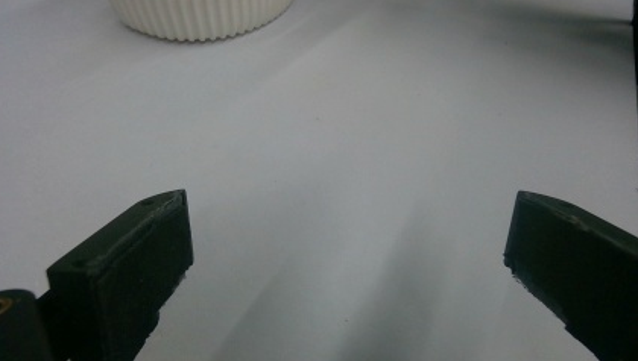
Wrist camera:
[INFO] more distant of pixel x=544, y=334 / pixel x=391, y=138: Pixel x=391, y=138
[INFO] farther from camera (pixel x=406, y=329 vs pixel x=432, y=87): Pixel x=432, y=87
[INFO] pixel x=555, y=131 depth from viewpoint: 0.205 meters
